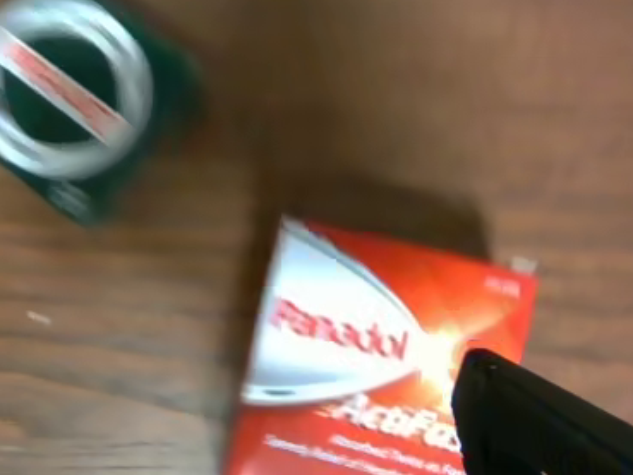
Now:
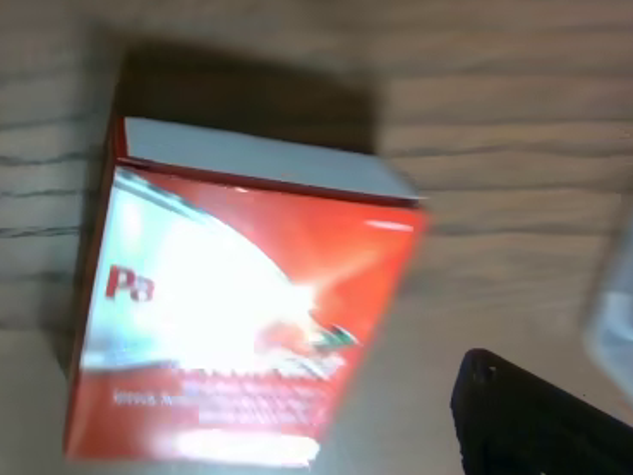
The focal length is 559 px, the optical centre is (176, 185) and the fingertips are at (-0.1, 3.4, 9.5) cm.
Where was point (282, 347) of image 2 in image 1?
[422, 403]
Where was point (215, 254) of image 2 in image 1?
[360, 297]
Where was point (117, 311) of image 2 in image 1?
[280, 340]
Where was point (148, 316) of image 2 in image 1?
[304, 350]
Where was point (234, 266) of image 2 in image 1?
[375, 309]
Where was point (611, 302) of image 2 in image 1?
out of view
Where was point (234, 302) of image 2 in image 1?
[376, 346]
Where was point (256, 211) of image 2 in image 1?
[392, 262]
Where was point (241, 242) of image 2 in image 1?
[380, 289]
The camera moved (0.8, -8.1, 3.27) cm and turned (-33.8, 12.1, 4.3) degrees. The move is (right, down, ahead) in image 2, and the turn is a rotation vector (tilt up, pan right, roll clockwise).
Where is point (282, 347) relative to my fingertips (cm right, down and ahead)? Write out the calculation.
Match in image 1: (422, 403)
Lens distortion: small
Corrected for the turn = (422, 403) rotated by (33.8, -12.1, -4.3) degrees = (284, 44)
Disparity in y = 44 - 347 = -303 px
Pixels from centre = 44 - 185 = -141 px
Depth = (focal length · move down - pixels from centre · move ahead) / disparity = (559 · (-8.1) - (-141) · 3.27) / (-303) = (-4527.9 - (-461.07)) / (-303) = -4066.83 / (-303) = 13.4 cm
Right of the camera = (x - centre x) · depth / focal length = (282 - 176) · 13.4 / 559 = 2.5 cm
Down from the camera = (y - centre y) · depth / focal length = (347 - 185) · 13.4 / 559 = 3.9 cm
From the fingertips = (right, down, depth) - fingertips = (2.5, 3.9, 13.4) - (-0.1, 3.4, 9.5) = (2.6, 0.5, 3.9) cm
Is that point where the fingertips would close? no
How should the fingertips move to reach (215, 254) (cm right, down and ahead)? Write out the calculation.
Match in image 1: (360, 297)
Lens distortion: small
Corrected for the turn = (360, 297) rotated by (33.8, -12.1, -4.3) degrees = (235, -55)
Disparity in y = -55 - 254 = -309 px
Pixels from centre = -55 - 185 = -240 px
Depth = (focal length · move down - pixels from centre · move ahead) / disparity = (559 · (-8.1) - (-240) · 3.27) / (-309) = (-4527.9 - (-784.8)) / (-309) = -3743.1 / (-309) = 12.1 cm
Right of the camera = (x - centre x) · depth / focal length = (215 - 176) · 12.1 / 559 = 0.8 cm
Down from the camera = (y - centre y) · depth / focal length = (254 - 185) · 12.1 / 559 = 1.5 cm
From the fingertips = (right, down, depth) - fingertips = (0.8, 1.5, 12.1) - (-0.1, 3.4, 9.5) = (0.9, -1.9, 2.6) cm
Is that point where the fingertips would close? no
